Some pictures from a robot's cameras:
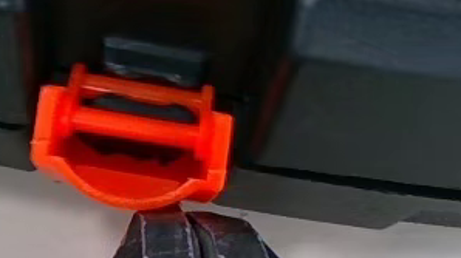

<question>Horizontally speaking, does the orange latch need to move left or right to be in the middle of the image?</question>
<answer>Right</answer>
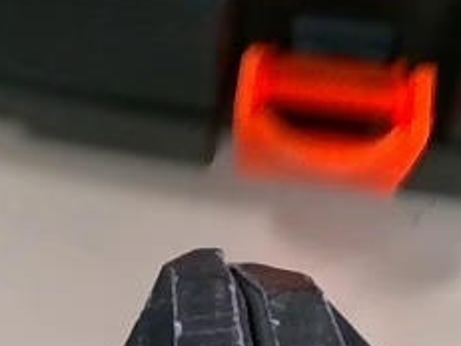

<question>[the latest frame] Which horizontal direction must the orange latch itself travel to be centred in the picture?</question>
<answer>Left</answer>
